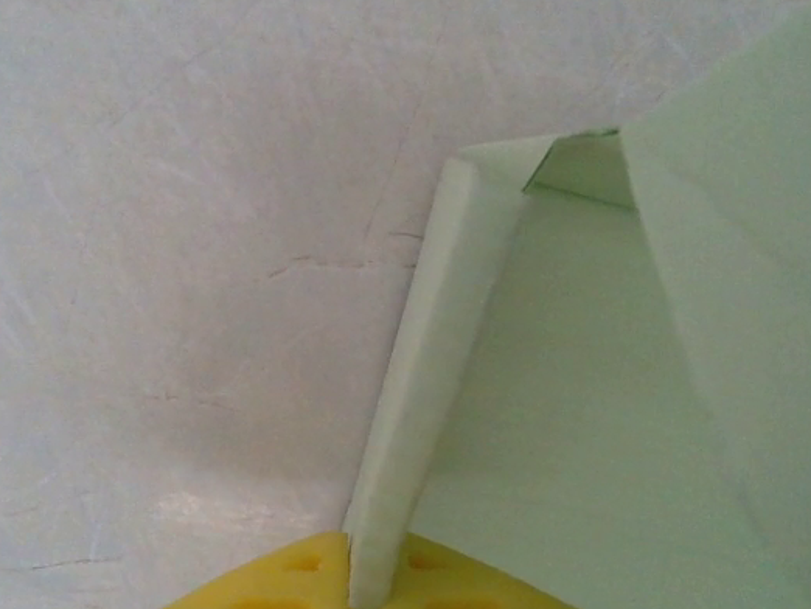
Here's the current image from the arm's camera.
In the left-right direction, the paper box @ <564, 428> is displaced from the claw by 0.04 meters right.
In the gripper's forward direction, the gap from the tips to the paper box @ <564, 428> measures 0.02 meters.
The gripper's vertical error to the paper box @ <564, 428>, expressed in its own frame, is 0.01 meters up.
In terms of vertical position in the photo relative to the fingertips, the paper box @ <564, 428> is further up.
